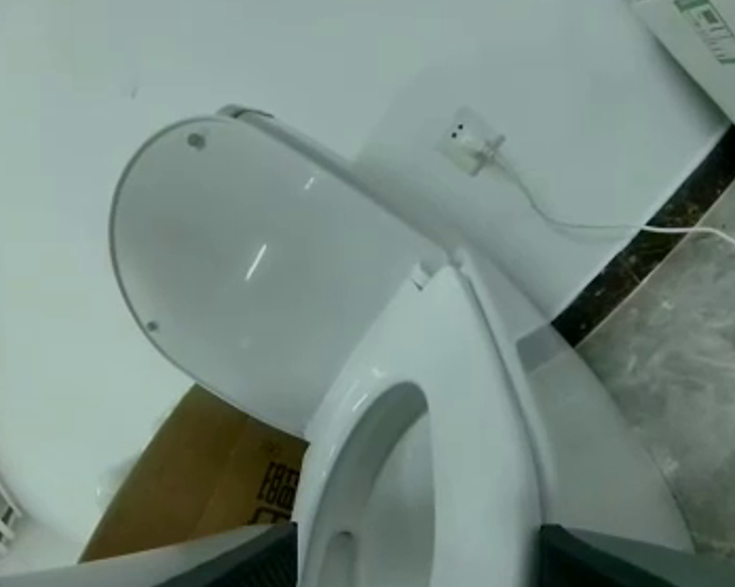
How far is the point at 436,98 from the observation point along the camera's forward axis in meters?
0.481

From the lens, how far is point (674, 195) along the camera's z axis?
440 mm

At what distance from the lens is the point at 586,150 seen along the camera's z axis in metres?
0.460

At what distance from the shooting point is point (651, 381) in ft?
1.222

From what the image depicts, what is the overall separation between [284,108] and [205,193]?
25.7 cm

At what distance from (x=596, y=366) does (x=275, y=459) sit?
61.8cm

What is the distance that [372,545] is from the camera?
0.999 ft

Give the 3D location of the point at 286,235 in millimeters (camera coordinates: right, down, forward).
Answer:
(-86, -62, 347)

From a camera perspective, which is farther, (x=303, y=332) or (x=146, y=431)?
(x=146, y=431)

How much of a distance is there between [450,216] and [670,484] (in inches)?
20.59

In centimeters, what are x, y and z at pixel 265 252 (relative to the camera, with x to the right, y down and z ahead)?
(-11.3, -4.7, 36.1)

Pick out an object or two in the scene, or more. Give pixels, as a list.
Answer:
- seat [465, 444]

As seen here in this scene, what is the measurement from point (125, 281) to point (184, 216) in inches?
6.30

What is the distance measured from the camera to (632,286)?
511mm

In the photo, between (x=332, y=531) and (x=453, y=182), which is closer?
(x=332, y=531)

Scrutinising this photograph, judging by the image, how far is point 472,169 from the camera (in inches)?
19.99

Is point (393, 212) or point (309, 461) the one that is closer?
point (393, 212)

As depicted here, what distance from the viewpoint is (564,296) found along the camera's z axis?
550 millimetres
